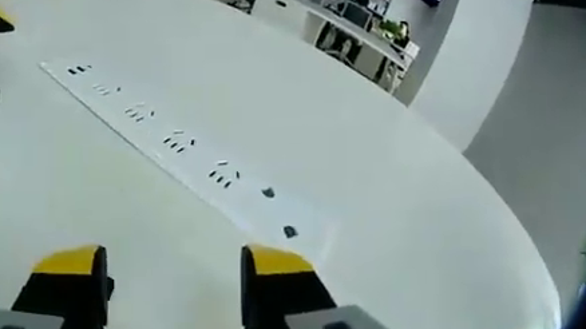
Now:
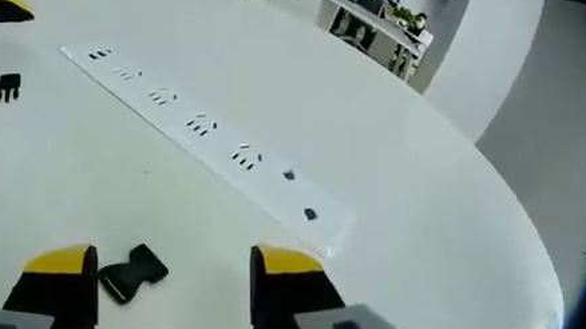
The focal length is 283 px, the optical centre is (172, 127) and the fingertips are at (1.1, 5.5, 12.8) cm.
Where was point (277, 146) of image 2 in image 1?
[256, 161]
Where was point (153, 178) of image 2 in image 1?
[127, 196]
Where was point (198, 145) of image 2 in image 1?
[175, 162]
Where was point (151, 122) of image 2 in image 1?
[128, 139]
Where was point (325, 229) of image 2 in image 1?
[306, 244]
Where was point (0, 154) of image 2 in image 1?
out of view
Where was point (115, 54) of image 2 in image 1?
[95, 69]
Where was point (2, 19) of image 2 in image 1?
out of view
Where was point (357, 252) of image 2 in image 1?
[341, 265]
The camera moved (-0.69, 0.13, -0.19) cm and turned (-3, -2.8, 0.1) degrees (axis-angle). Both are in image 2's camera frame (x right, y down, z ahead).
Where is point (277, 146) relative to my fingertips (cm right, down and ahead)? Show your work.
Same point in image 1: (256, 161)
Lens distortion: small
With the camera's turn undone = (256, 161) rotated by (3, 2.8, -0.1) degrees = (271, 146)
Disparity in x = 271 − 277 = -6 px, too small to triangulate
Depth by eye ≈ 21.6 cm
Right of the camera ≈ 8.4 cm
Down from the camera ≈ 1.5 cm
Offset = (right, down, depth) − fingertips = (8.4, 1.5, 21.6) − (1.1, 5.5, 12.8) = (7.3, -4.0, 8.8) cm
Is that point where the fingertips would close? no
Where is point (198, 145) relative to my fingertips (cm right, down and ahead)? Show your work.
Same point in image 1: (175, 162)
Lens distortion: small
With the camera's turn undone = (175, 162) rotated by (3, 2.8, -0.1) degrees = (189, 147)
Disparity in x = 189 − 198 = -9 px, too small to triangulate
Depth by eye ≈ 19.9 cm
Right of the camera = (x − centre x) × depth ÷ focal length = (198 − 172) × 19.9 ÷ 283 = 1.8 cm
Down from the camera = (y − centre y) × depth ÷ focal length = (145 − 127) × 19.9 ÷ 283 = 1.3 cm
Offset = (right, down, depth) − fingertips = (1.8, 1.3, 19.9) − (1.1, 5.5, 12.8) = (0.7, -4.2, 7.1) cm
Is that point where the fingertips would close? no
